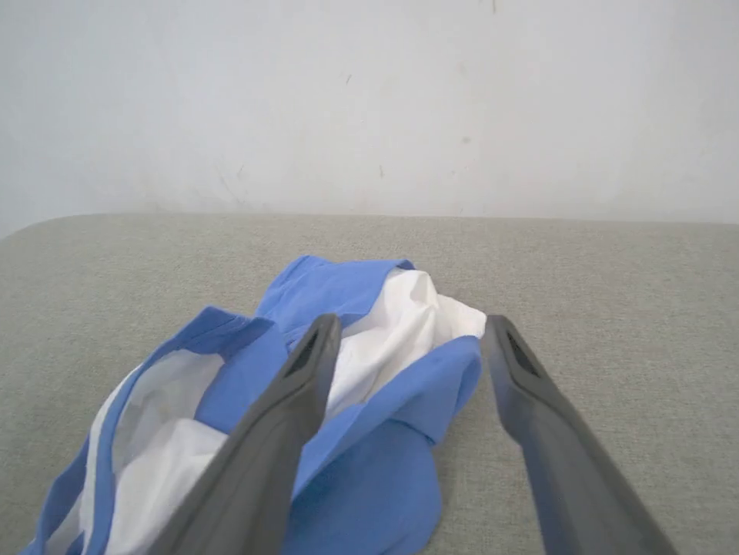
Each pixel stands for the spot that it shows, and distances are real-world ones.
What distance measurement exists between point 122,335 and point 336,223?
23.4cm

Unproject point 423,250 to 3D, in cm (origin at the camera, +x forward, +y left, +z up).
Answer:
(38.4, -5.5, 2.7)

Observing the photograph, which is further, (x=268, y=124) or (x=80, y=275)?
(x=268, y=124)

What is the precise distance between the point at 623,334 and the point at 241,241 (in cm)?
38.6

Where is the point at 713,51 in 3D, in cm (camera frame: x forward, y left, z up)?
(36.7, -38.2, 25.4)

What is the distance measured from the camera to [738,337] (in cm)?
25.6

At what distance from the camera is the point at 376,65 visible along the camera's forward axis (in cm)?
46.9

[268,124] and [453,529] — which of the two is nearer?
[453,529]

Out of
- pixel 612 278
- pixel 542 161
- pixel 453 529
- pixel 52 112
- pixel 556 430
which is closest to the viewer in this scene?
pixel 556 430

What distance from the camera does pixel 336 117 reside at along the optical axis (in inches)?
20.74

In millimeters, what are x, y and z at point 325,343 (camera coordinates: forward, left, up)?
(96, 11, -16)

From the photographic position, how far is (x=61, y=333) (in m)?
0.353

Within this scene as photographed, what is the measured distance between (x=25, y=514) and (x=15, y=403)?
0.096 meters

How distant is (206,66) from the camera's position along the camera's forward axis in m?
0.521

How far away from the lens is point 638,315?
28.2 cm

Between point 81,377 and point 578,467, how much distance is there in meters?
0.357

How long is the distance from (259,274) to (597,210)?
0.479 m

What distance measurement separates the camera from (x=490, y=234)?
0.404m

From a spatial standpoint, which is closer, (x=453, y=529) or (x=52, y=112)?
(x=453, y=529)

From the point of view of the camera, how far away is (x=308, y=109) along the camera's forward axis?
529mm

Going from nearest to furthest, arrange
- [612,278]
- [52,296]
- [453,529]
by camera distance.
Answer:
1. [453,529]
2. [612,278]
3. [52,296]

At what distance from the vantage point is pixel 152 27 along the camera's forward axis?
500mm

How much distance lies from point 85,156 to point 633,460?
2.749ft
